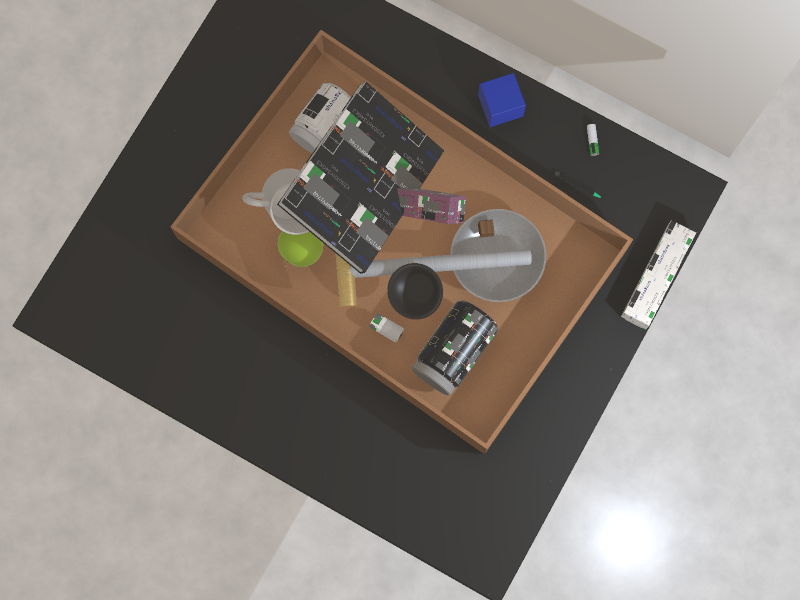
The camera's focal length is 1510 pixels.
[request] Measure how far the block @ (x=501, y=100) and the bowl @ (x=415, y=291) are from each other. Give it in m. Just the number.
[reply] 0.34
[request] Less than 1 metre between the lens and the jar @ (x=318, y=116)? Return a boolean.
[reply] False
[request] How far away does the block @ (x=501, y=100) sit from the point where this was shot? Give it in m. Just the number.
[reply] 2.41
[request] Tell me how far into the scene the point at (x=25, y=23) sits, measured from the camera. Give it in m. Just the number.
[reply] 3.16
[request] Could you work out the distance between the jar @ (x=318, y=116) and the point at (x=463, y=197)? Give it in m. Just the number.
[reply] 0.27
